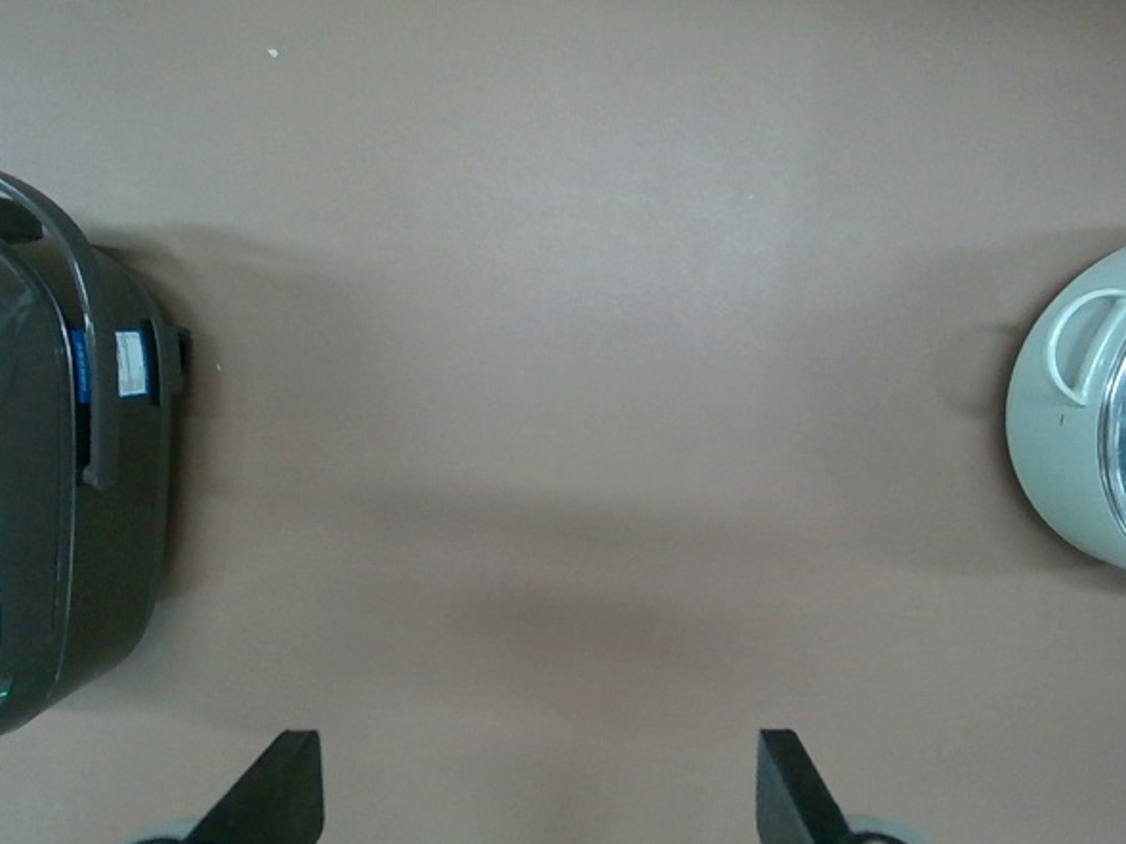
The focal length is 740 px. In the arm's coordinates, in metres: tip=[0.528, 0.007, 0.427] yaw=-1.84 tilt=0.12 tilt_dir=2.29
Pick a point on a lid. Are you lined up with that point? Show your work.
Lid: at (23, 463)
Going straight down, the gripper lands at: (612, 441)
Offset right in the image ≈ -0.344 m
Offset up in the image ≈ 0.018 m, after correcting for the viewing angle (in raw pixels, the point is below the landing spot)
Image right, in the arm's axes = (cos(yaw), sin(yaw)) = (cos(-1.84), sin(-1.84)) = (-0.266, -0.964)
Image up, in the arm's axes = (-sin(yaw), cos(yaw)) = (0.964, -0.266)
Move = offset right × image right + offset up × image up = -0.344 × (-0.266, -0.964) + 0.018 × (0.964, -0.266) = (0.109, 0.327) m
Goal = tip + move = (0.528, 0.007) + (0.109, 0.327) = (0.637, 0.334) m
Length of the move = √(0.109² + 0.327²) = 0.345 m
Lined up (within 0.02 m)? 0.345 ≥ 0.02, so no
